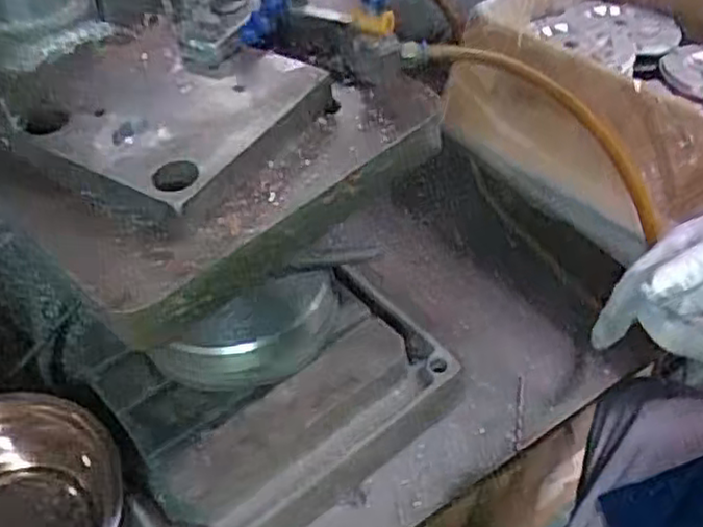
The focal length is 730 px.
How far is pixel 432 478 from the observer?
0.651m

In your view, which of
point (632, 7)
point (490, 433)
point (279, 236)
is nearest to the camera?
point (279, 236)

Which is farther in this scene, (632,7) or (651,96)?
(632,7)

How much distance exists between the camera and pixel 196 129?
0.448 metres

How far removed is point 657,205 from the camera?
0.634 metres

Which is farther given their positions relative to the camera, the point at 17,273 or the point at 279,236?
the point at 17,273

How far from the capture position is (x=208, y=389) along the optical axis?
0.636 meters

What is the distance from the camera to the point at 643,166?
63.9cm

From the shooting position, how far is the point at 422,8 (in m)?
1.006

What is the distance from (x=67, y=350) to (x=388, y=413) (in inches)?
12.43

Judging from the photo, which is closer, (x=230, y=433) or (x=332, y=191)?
(x=332, y=191)

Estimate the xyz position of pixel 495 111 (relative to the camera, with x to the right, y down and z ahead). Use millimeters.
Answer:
(147, -154, 746)

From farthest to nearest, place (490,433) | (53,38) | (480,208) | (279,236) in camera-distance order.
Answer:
1. (480,208)
2. (490,433)
3. (53,38)
4. (279,236)

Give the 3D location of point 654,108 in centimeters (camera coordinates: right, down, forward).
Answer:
(27.2, -13.8, 64.7)

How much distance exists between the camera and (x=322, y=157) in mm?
470

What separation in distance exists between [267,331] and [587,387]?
0.314 meters

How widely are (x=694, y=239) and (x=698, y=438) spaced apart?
266 millimetres

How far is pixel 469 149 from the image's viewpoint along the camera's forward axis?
0.753 meters

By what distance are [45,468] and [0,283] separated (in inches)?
11.00

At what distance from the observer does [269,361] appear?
0.627 meters

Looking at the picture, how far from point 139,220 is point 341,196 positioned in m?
0.122

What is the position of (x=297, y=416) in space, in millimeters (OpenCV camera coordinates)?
(-46, 131, 629)

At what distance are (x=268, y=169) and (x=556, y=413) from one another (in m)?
0.383
